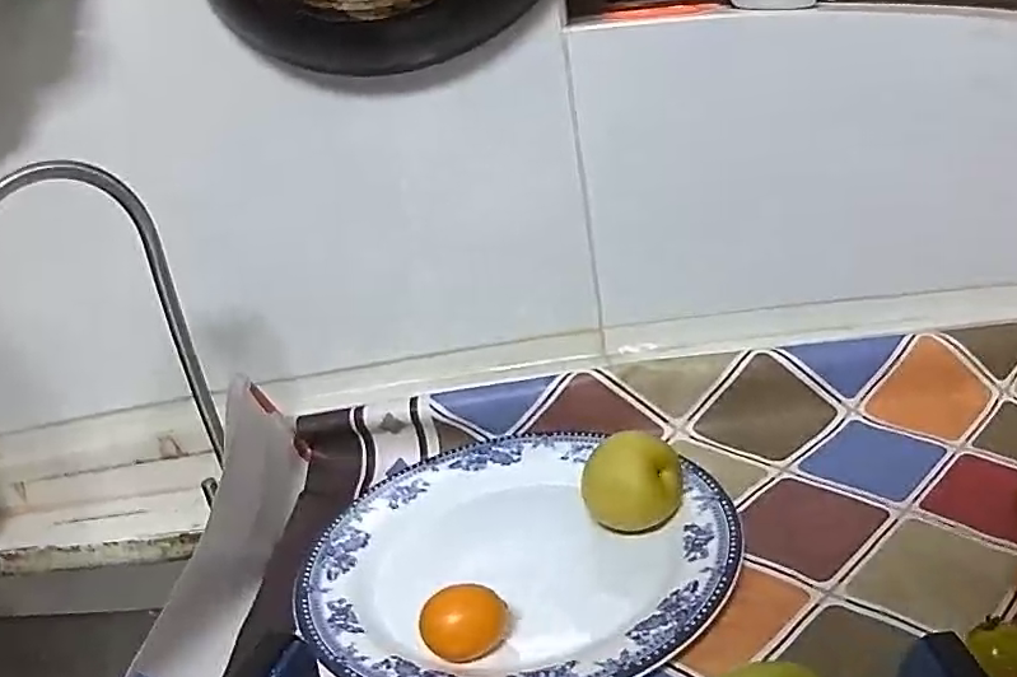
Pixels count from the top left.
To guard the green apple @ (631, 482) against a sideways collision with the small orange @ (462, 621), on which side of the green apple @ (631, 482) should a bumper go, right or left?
Left.
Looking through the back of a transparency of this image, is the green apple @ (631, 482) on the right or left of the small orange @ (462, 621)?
Left.
